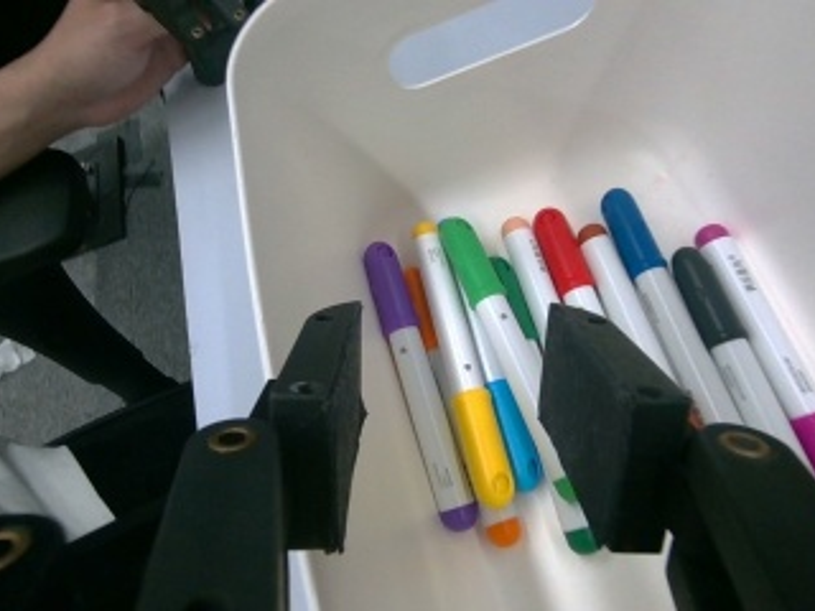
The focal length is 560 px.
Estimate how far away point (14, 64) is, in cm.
31.7
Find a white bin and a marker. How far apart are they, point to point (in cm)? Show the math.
White bin: pixel (747, 108), depth: about 21.9 cm
Marker: pixel (457, 510), depth: about 22.4 cm
Gap in the image plane: about 19.9 cm
Depth gap = 22.4 - 21.9 = 0.5 cm
Straight-line distance = sqrt(gap in the image plane^2 + depth gap^2) = sqrt(19.9^2 + 0.5^2) = 19.9 cm
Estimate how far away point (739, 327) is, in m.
0.224
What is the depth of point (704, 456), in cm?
6.5
